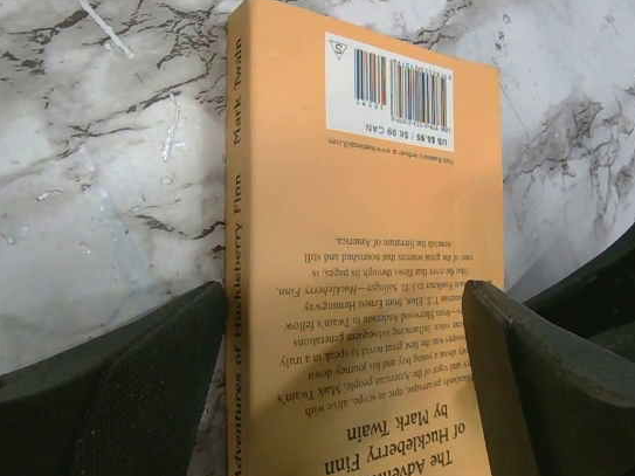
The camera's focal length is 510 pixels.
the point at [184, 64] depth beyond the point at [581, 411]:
8.8 centimetres
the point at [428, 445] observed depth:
17.2 centimetres
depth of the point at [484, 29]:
24.1 centimetres
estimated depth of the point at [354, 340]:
15.8 centimetres
